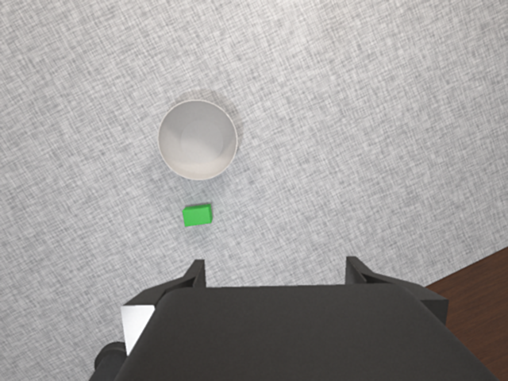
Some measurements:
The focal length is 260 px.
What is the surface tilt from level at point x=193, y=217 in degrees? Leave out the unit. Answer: 0
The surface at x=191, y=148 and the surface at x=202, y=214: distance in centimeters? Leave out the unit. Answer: 13.2
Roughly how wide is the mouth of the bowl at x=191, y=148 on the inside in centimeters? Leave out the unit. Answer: 13.7
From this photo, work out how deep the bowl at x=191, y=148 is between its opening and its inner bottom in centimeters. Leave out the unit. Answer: 5.5
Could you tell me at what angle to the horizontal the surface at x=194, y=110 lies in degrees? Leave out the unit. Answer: 58
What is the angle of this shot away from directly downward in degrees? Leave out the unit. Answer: 9
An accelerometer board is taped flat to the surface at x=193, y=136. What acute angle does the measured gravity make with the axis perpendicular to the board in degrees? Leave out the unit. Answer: 0
